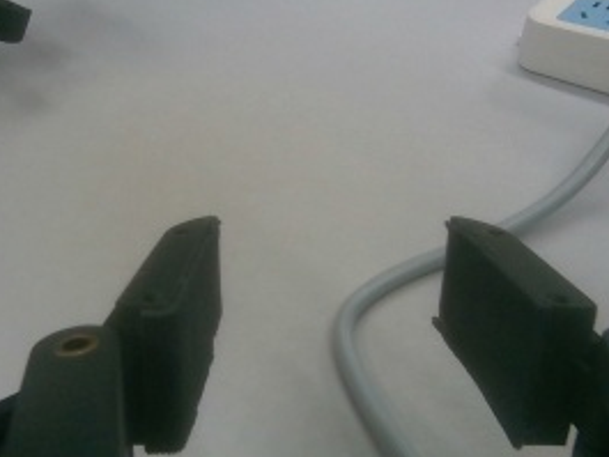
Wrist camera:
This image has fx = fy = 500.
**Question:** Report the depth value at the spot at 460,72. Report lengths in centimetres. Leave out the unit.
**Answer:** 27.7

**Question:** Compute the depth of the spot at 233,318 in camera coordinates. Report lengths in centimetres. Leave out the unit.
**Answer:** 18.1

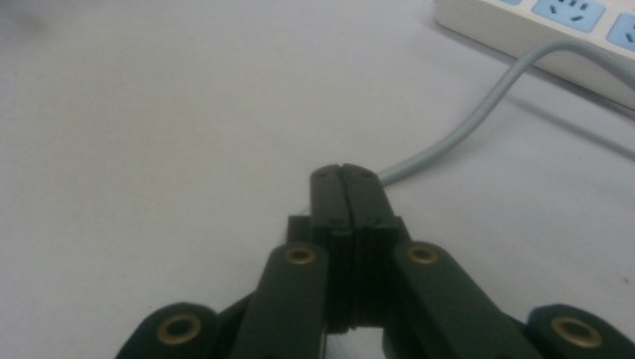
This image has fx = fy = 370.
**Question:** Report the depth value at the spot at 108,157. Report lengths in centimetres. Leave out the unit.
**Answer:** 19.3

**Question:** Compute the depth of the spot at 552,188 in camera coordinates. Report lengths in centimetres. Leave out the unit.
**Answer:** 18.9

